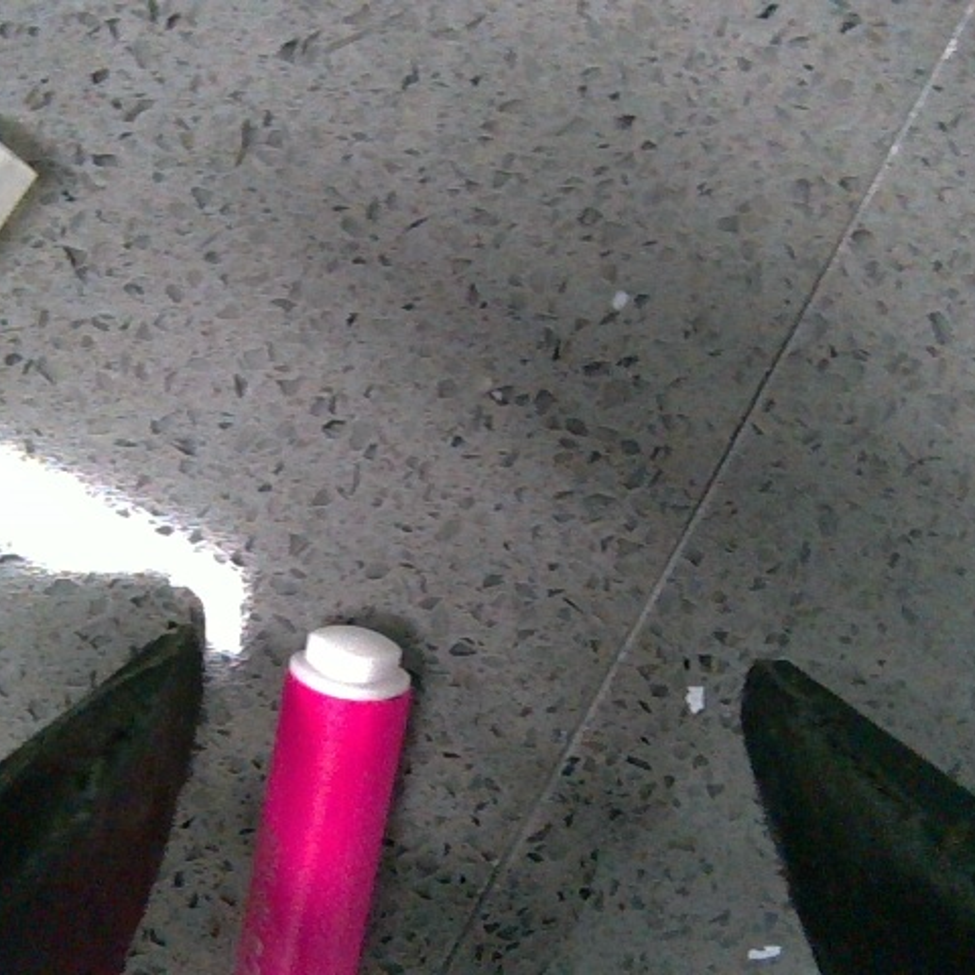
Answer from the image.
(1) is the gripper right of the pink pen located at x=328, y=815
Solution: Yes
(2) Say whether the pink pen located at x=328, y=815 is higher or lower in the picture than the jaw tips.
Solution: Lower
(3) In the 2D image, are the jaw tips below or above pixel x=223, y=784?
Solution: Above
